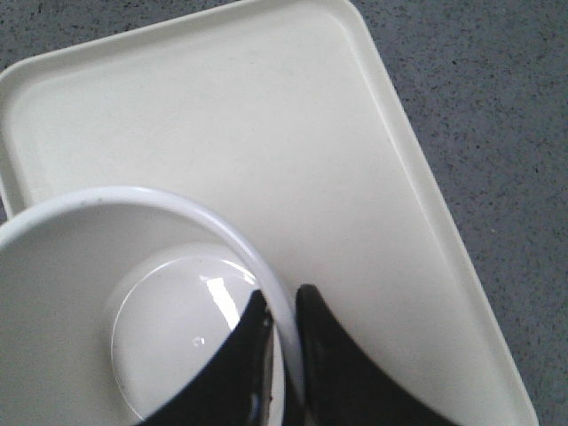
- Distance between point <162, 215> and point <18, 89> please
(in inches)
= 6.1
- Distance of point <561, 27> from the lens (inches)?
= 12.0
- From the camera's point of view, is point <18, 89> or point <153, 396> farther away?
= point <18, 89>
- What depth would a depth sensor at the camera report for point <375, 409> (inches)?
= 2.5
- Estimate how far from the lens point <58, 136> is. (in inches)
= 9.4
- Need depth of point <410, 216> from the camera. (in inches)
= 10.2
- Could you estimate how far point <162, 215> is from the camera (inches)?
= 5.5
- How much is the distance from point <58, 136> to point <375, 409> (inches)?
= 9.1
